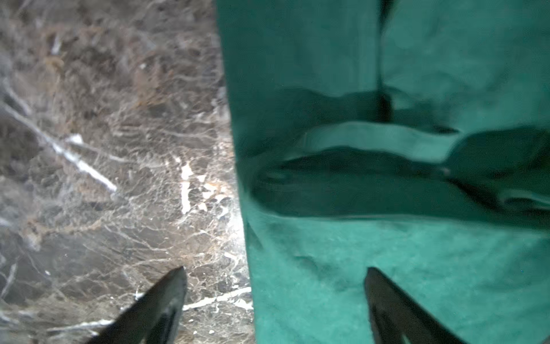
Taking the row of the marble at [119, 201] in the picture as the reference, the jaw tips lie below it.
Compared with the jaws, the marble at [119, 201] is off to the left.
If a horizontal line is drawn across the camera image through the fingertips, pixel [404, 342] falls below it.
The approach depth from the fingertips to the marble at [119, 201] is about 2.5 in.
